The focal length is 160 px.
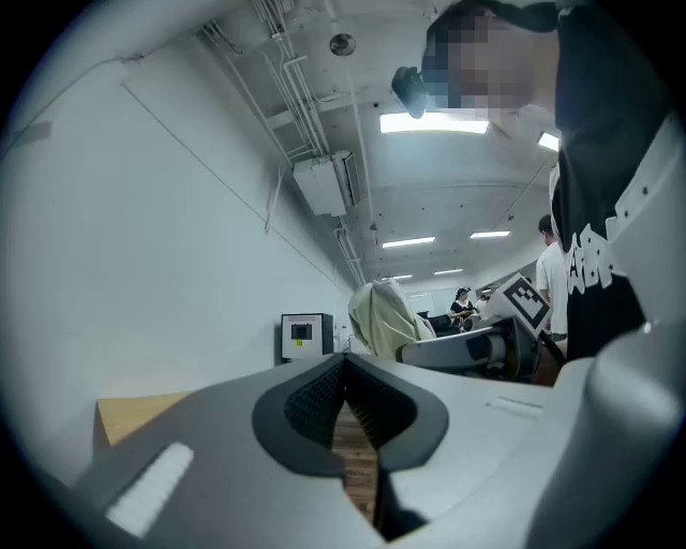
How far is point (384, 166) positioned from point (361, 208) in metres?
1.275

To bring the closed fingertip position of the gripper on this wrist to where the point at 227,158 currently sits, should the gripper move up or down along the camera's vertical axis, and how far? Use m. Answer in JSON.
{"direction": "up", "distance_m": 1.009}

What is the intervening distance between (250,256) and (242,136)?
1.192 metres

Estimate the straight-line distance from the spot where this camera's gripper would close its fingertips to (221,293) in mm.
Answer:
1186

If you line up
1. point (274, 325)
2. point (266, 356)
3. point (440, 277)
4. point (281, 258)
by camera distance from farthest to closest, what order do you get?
1. point (440, 277)
2. point (281, 258)
3. point (274, 325)
4. point (266, 356)

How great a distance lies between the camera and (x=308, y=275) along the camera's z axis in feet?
8.075

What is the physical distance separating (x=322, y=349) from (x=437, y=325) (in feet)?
4.536

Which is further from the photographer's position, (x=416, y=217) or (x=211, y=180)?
(x=416, y=217)

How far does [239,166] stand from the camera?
1.132 meters

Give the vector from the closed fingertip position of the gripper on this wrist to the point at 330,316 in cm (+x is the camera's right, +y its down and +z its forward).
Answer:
(-13.9, 37.4, 146.3)

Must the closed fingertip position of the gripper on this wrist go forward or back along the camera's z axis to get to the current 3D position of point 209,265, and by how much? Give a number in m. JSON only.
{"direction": "forward", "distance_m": 0.763}

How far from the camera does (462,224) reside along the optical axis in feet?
13.038

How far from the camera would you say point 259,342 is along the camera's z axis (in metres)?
1.226

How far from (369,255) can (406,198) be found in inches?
104.37

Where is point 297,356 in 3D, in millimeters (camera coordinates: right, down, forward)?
(-406, 725, 1298)

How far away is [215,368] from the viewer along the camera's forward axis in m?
0.771

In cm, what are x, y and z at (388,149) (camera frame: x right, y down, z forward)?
(67.9, -189.4, 205.2)

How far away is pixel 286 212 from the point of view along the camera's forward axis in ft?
6.672

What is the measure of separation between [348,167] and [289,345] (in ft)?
6.883

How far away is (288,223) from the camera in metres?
2.049

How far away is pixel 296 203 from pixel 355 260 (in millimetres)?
2167

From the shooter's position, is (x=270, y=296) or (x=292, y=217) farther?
(x=292, y=217)

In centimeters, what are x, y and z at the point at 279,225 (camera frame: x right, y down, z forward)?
(-76.2, -57.2, 179.0)

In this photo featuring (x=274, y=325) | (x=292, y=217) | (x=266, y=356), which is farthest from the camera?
(x=292, y=217)

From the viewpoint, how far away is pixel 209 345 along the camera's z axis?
77.6cm

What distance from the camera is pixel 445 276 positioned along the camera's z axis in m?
5.868
